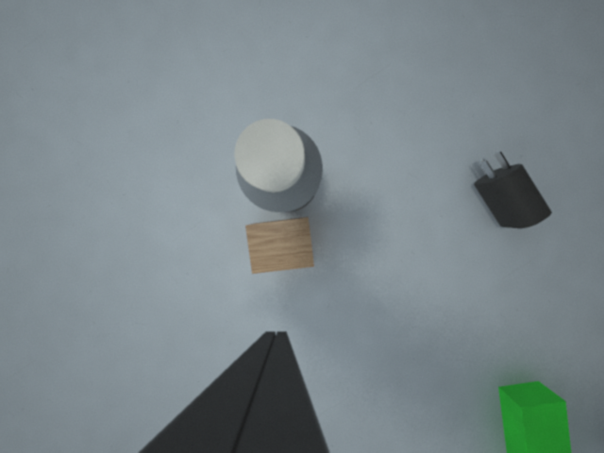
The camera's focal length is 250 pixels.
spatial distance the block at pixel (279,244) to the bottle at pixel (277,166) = 9.9 centimeters
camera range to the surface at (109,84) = 22.4 centimeters
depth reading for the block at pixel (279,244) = 19.6 centimeters
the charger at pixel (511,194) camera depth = 18.9 centimeters
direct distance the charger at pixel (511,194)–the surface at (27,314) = 44.3 centimeters
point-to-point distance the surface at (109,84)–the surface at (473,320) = 39.7 centimeters
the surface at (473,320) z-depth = 23.0 centimeters
